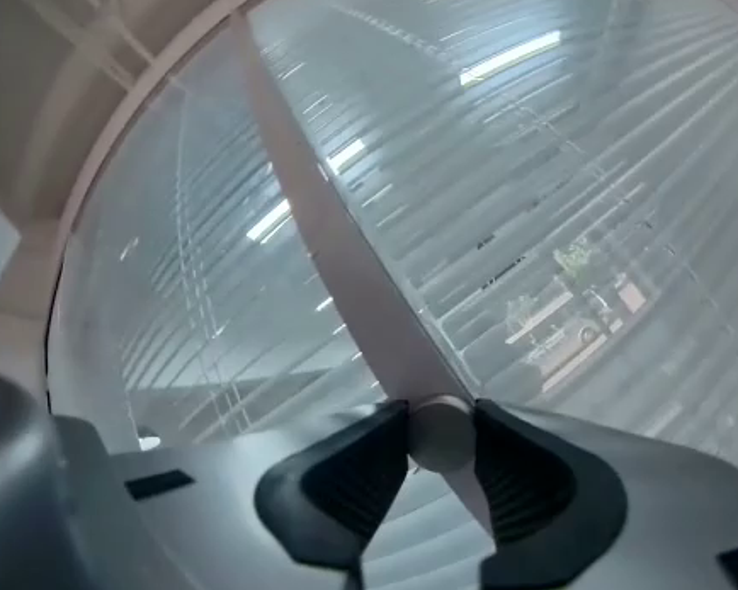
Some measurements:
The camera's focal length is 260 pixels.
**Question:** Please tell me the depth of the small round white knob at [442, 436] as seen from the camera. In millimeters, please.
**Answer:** ~107 mm.

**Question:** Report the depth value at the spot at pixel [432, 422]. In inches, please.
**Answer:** ~4.3 in.

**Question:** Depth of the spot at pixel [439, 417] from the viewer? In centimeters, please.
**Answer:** ~10.9 cm.

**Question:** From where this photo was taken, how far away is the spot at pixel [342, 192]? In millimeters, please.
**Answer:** ~156 mm.

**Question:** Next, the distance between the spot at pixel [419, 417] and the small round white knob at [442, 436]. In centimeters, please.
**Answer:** ~1.4 cm.

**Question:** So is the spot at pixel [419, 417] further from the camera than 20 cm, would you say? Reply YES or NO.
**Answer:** NO.

